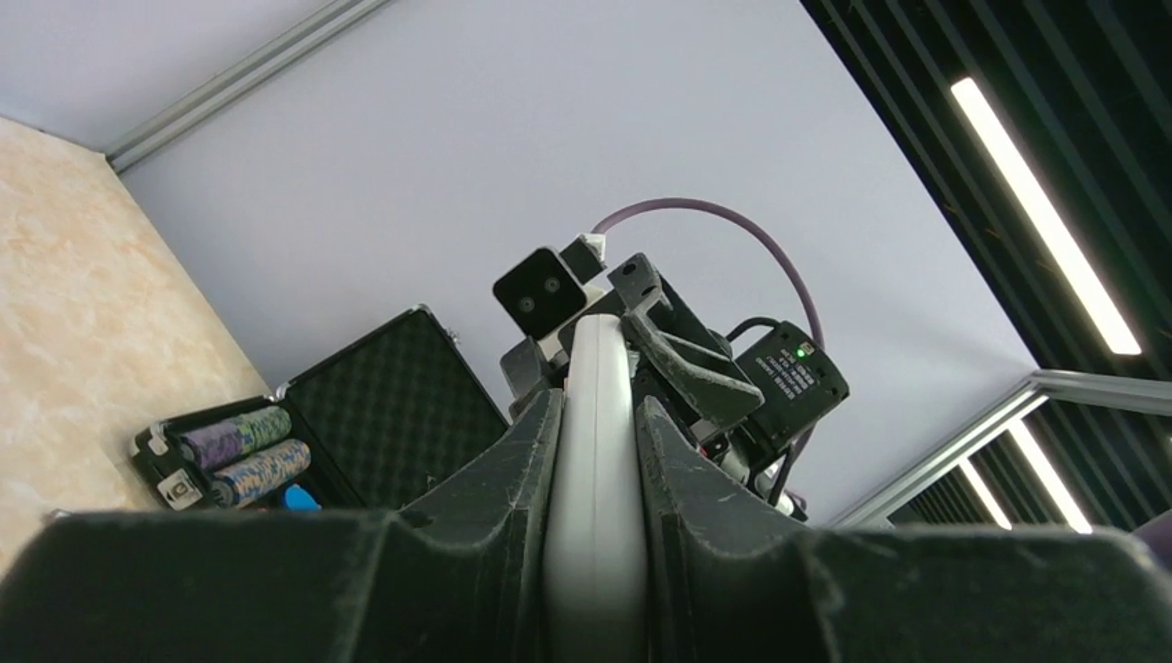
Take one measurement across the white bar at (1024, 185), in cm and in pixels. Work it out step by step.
True size ~ 112.1 cm
Endpoints: (960, 82), (1129, 354)
Size in the image = sqrt((1129 - 960)**2 + (354 - 82)**2) = 320 px
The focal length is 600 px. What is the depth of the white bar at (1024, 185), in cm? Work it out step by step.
Distance from the camera = focal length * true size / size in the image = 600 * 112.1 / 320 = 210.2 cm
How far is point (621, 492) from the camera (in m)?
0.099
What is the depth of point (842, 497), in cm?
90.7
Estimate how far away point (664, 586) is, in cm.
8.2
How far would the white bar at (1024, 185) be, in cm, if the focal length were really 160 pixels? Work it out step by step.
Distance from the camera = focal length * true size / size in the image = 160 * 112.1 / 320 = 56.0 cm
